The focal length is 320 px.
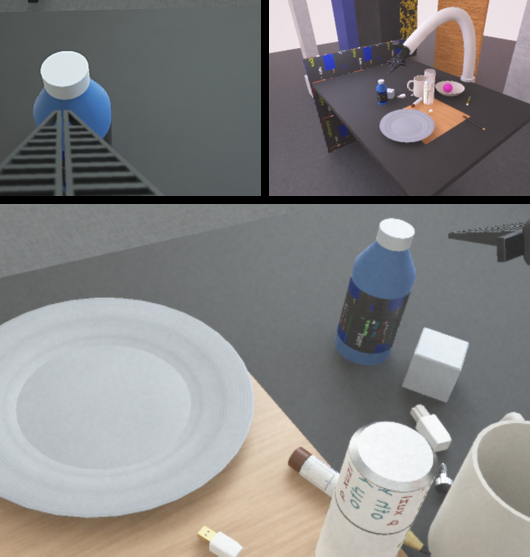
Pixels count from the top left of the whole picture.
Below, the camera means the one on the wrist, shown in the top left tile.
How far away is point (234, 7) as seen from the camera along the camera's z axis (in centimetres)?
44.9

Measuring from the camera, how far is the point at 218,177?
30.3 centimetres

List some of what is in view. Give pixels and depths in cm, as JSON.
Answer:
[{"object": "bottle", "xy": [73, 96], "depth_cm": 19.5}]

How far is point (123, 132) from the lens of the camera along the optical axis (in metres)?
0.325

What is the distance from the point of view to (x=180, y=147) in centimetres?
31.9

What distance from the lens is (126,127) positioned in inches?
12.93

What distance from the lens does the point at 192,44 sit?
1.327 feet

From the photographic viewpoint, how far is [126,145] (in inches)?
12.45

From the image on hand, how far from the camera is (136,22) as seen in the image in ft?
1.406

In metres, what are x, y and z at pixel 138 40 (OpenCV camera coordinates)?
(0.010, -0.074, 0.407)

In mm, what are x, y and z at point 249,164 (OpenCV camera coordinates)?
(100, 56, 312)
